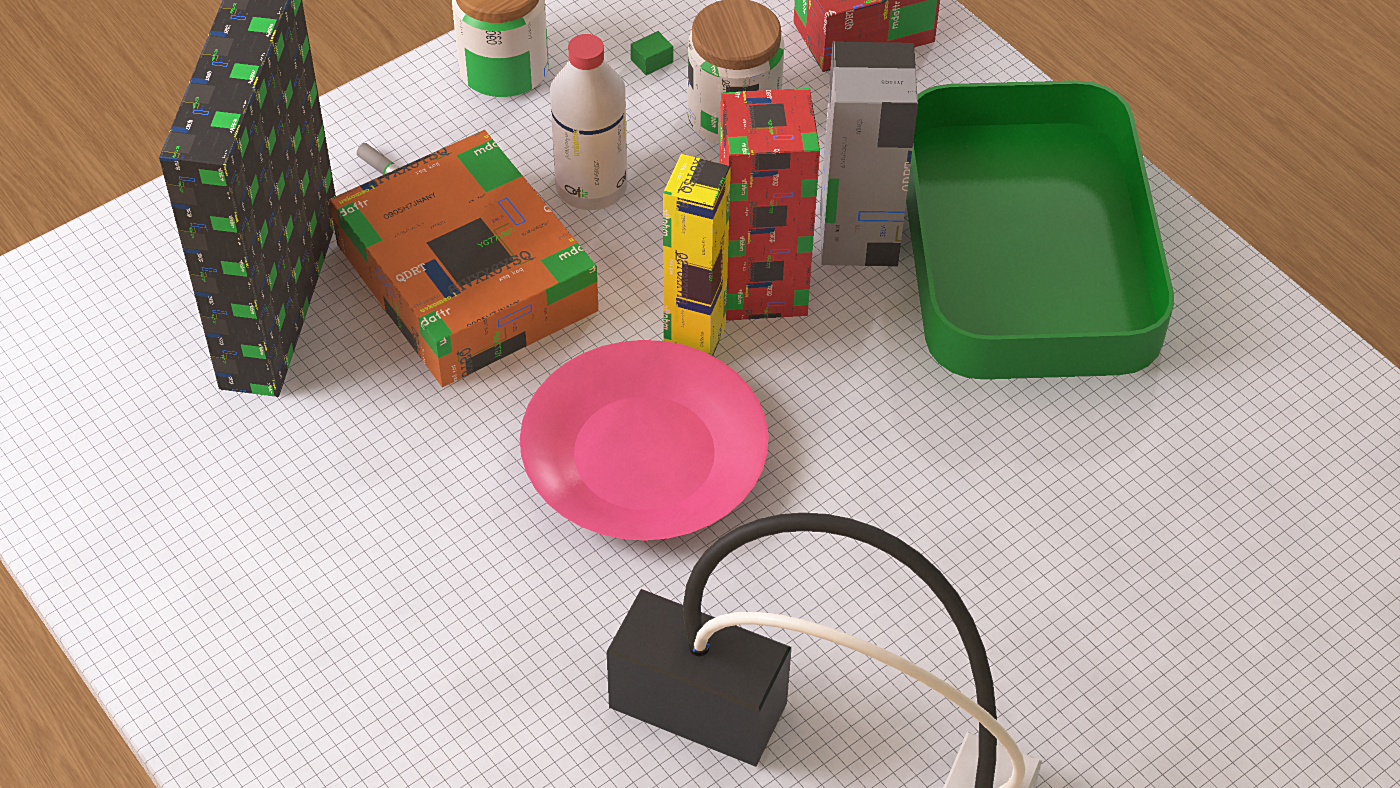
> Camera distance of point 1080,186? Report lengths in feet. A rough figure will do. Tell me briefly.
Looks like 7 ft.
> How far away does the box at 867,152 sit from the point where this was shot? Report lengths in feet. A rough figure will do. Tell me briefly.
Roughly 6 ft from the viewpoint.
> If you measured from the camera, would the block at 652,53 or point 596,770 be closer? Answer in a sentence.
Point 596,770 is closest.
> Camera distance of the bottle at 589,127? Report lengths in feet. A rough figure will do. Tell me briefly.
Estimated at 6 ft.
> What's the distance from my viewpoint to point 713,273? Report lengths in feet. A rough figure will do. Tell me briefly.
About 6 ft.
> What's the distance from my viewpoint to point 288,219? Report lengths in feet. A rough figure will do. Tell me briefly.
Maybe 6 ft.
